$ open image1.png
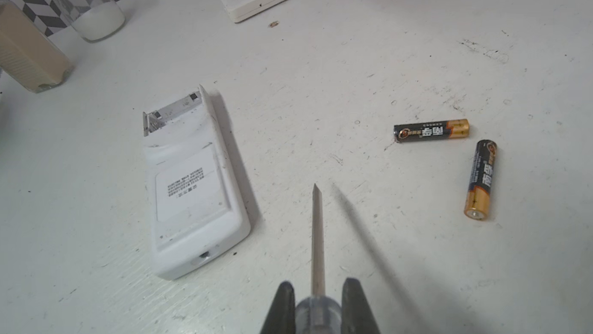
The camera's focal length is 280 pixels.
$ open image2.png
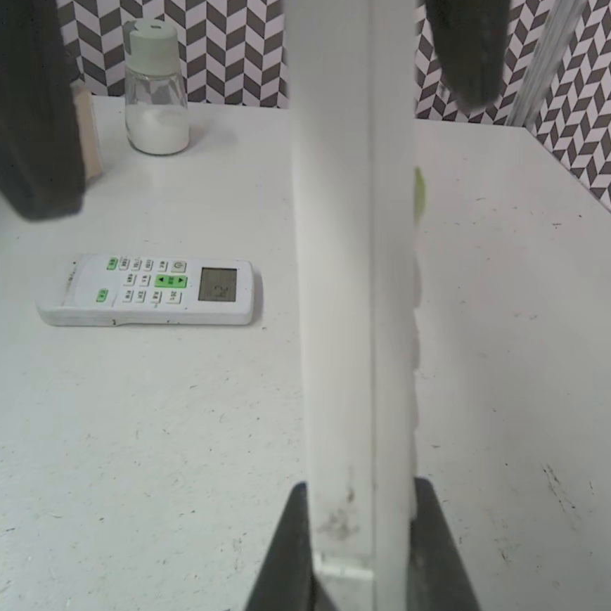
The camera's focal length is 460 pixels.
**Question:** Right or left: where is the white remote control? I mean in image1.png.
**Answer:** left

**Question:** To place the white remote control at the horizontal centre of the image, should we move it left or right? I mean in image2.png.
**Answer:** right

